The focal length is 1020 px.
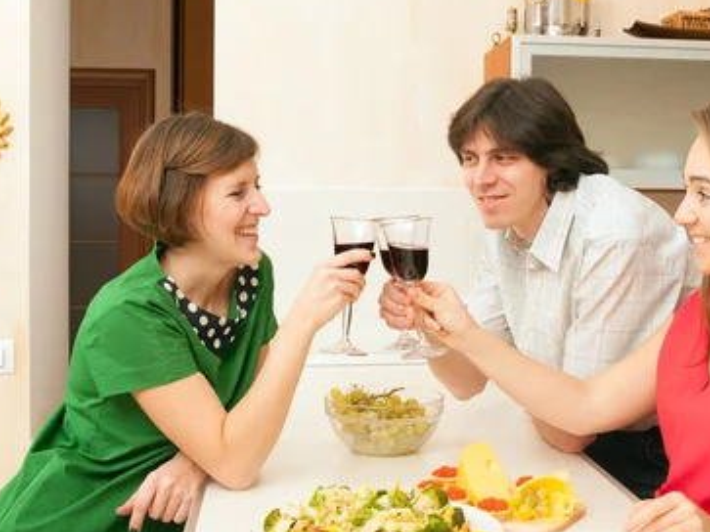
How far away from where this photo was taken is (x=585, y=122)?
2906 millimetres

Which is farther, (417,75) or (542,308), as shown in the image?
(417,75)

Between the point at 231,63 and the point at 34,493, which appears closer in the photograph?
the point at 34,493

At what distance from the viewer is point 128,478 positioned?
166cm

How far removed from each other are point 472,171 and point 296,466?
0.71 m

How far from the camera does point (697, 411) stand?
144 cm

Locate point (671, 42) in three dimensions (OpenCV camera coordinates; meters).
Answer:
(0.88, -0.62, 2.78)

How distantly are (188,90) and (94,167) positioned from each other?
971mm

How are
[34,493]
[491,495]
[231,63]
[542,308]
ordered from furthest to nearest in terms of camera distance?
[231,63] > [542,308] > [34,493] > [491,495]

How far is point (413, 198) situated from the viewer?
3.09m

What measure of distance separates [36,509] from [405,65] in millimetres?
1900

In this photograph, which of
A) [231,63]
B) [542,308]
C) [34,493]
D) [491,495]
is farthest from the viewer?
[231,63]

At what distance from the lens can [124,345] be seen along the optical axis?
5.02ft

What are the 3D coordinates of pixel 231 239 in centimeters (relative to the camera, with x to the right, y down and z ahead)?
(-20, -4, 171)

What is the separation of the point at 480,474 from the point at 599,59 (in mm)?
1770

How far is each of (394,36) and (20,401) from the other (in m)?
1.55

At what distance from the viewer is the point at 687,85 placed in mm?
2929

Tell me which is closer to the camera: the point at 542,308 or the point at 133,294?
the point at 133,294

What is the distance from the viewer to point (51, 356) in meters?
3.26

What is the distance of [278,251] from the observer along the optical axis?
307 centimetres

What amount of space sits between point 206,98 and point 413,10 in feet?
7.15

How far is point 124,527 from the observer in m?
1.65

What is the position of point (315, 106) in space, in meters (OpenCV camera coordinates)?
(-0.12, -0.48, 3.09)
